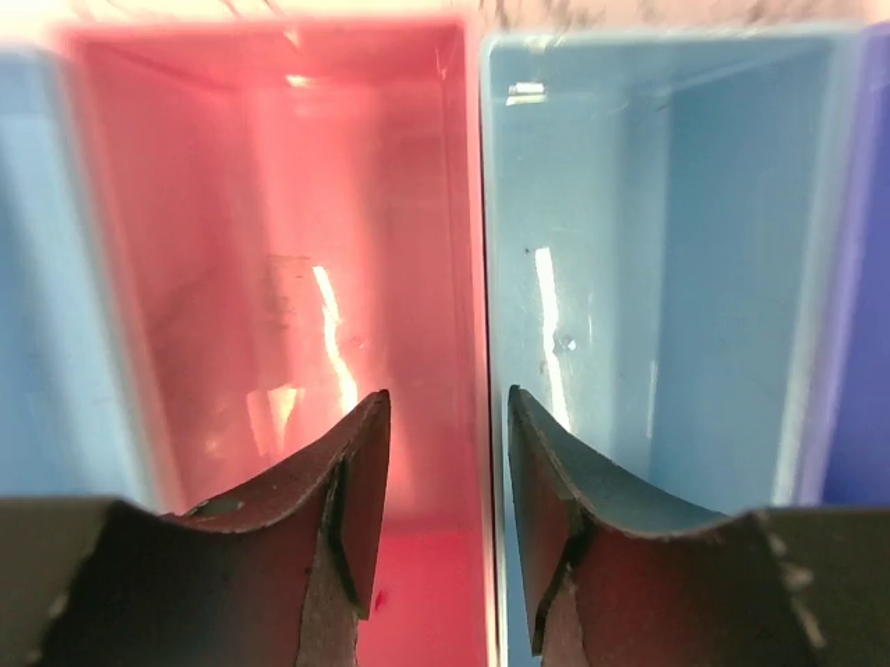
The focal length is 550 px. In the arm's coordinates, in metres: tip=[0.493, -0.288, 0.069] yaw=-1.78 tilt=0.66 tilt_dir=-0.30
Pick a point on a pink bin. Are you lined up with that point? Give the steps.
Pink bin: pixel (278, 252)
Where the gripper would land, going straight down: (439, 361)
Error right in the picture ≈ -0.052 m
Error up in the picture ≈ 0.038 m
Picture right, in the arm's axes = (cos(yaw), sin(yaw)) = (cos(-1.78), sin(-1.78)) = (-0.208, -0.978)
Picture up, in the arm's axes = (-sin(yaw), cos(yaw)) = (0.978, -0.208)
Move = error right × picture right + error up × picture up = -0.052 × (-0.208, -0.978) + 0.038 × (0.978, -0.208) = (0.048, 0.043) m
New position = tip + move = (0.493, -0.288) + (0.048, 0.043) = (0.541, -0.245) m
Length of the move = √(0.048² + 0.043²) = 0.064 m
Lined up (within 0.02 m)? 0.064 ≥ 0.02, so no
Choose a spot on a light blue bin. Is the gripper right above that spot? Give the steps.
Light blue bin: pixel (668, 236)
Where the gripper would land, going straight down: (439, 361)
Error right in the picture ≈ 0.078 m
Error up in the picture ≈ 0.042 m
Picture right, in the arm's axes = (cos(yaw), sin(yaw)) = (cos(-1.78), sin(-1.78)) = (-0.208, -0.978)
Picture up, in the arm's axes = (-sin(yaw), cos(yaw)) = (0.978, -0.208)
Move = error right × picture right + error up × picture up = 0.078 × (-0.208, -0.978) + 0.042 × (0.978, -0.208) = (0.025, -0.085) m
New position = tip + move = (0.493, -0.288) + (0.025, -0.085) = (0.518, -0.373) m
Length of the move = √(0.025² + (-0.085)²) = 0.089 m
Lined up (within 0.02 m)? 0.089 ≥ 0.02, so no
